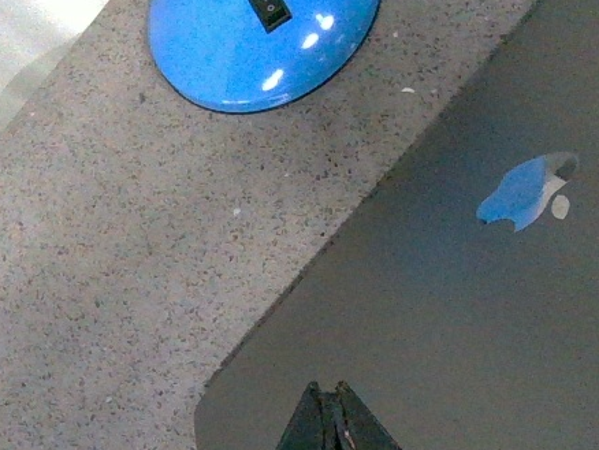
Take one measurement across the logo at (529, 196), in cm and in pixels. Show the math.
Actual size ≈ 2.6 cm
Edge pixels: (521, 164), (535, 219)
Size in pixels = √((535 − 521)² + (219 − 164)²) = 57 px
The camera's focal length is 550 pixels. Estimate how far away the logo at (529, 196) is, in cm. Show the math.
Distance from the camera = focal length × actual size ÷ size in pixels = 550 × 2.6 ÷ 57 = 25.1 cm
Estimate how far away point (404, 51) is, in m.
0.28
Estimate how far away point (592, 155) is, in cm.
23.1
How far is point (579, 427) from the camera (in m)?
0.21
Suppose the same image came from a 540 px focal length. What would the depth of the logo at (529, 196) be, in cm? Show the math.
Distance from the camera = focal length × actual size ÷ size in pixels = 540 × 2.6 ÷ 57 = 24.6 cm
